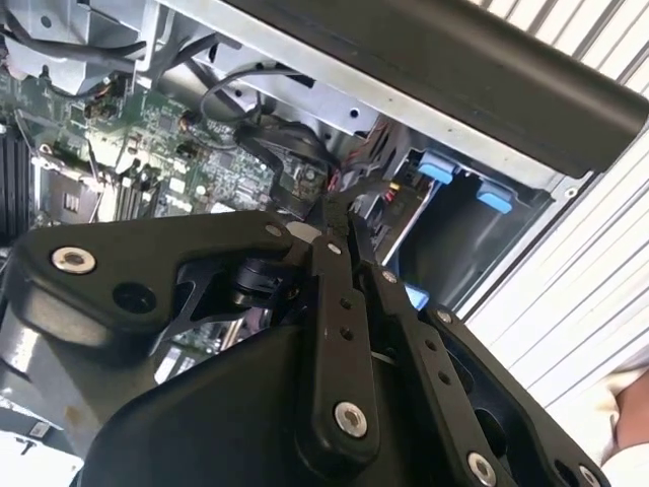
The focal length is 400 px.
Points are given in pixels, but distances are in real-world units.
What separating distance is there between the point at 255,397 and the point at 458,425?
0.037 m

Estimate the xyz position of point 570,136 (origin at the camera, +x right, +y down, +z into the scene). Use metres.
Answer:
(0.101, -0.044, 0.163)

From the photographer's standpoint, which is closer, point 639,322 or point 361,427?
point 361,427

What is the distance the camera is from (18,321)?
64 millimetres

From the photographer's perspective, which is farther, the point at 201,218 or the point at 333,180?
the point at 333,180

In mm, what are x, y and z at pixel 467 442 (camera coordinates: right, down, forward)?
(25, 35, 69)

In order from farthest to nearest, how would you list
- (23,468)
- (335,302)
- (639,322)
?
(639,322), (23,468), (335,302)

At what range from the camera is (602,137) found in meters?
0.161

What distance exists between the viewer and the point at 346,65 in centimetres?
16.0

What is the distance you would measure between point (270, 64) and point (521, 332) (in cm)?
37.7

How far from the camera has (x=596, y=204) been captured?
13.77 inches

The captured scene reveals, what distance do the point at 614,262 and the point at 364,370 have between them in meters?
0.403

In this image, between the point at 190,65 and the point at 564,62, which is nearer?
the point at 564,62

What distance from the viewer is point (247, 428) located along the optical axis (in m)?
0.063

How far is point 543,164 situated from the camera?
170mm

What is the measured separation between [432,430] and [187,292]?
0.060m

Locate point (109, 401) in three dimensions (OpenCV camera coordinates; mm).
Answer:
(-34, 25, 63)

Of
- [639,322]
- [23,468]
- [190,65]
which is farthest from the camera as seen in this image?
[639,322]

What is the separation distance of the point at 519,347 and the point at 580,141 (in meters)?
0.342

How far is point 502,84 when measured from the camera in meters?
0.157

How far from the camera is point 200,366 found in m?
0.070

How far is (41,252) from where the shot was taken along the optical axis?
0.067m

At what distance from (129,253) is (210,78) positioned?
287 millimetres
